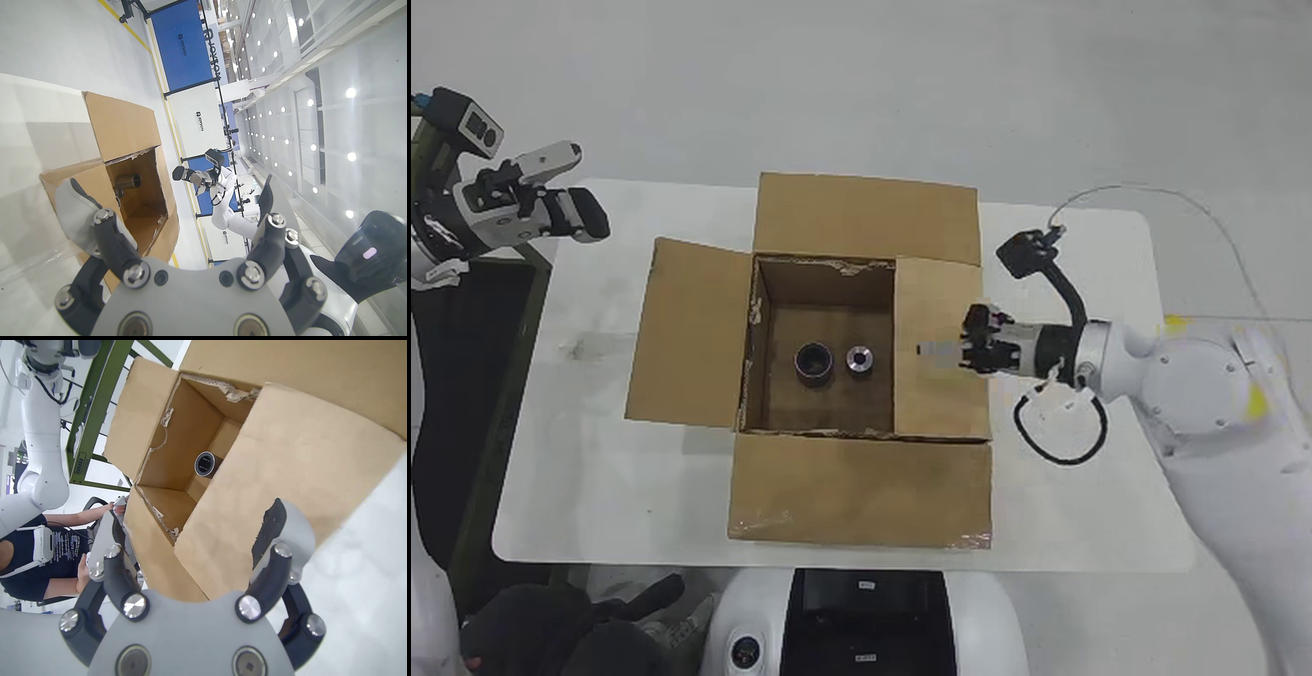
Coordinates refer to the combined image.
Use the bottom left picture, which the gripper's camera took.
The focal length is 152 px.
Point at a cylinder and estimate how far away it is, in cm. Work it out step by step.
Location: (204, 464)
Opposite edges: (200, 476), (212, 453)
Size in the image = sqrt((212 - 200)^2 + (476 - 453)^2) = 26 px
Real size ≈ 5.1 cm
Depth = focal length * real size / size in the image = 152 * 5.1 / 26 = 29.8 cm
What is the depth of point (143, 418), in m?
0.294
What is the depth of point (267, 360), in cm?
14.7
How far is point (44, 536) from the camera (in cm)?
61.7
